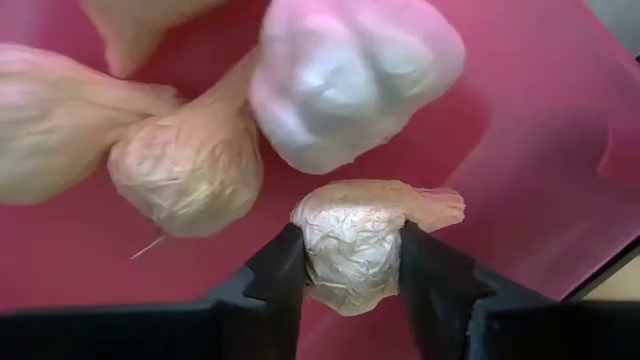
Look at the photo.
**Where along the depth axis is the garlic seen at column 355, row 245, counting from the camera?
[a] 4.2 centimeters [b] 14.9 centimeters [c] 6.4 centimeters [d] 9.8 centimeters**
[d] 9.8 centimeters

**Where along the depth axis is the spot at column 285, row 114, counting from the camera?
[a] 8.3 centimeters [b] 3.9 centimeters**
[a] 8.3 centimeters

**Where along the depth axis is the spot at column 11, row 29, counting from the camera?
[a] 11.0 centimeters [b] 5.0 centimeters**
[a] 11.0 centimeters

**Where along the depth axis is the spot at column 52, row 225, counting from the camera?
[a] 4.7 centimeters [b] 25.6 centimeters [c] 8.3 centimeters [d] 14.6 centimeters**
[d] 14.6 centimeters

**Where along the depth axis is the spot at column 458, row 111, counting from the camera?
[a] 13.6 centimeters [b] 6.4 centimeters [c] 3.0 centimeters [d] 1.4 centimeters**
[a] 13.6 centimeters

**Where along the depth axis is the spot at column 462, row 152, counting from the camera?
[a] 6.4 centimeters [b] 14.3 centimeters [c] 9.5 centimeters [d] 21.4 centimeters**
[b] 14.3 centimeters

